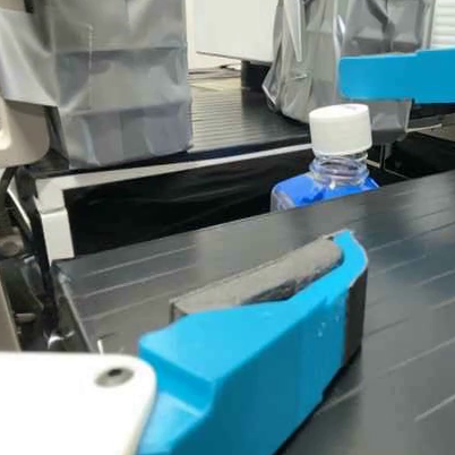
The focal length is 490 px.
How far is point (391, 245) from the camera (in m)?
0.232
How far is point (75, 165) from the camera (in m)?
0.319
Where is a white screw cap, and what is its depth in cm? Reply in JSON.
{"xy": [338, 127], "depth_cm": 30.9}
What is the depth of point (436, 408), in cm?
13.7
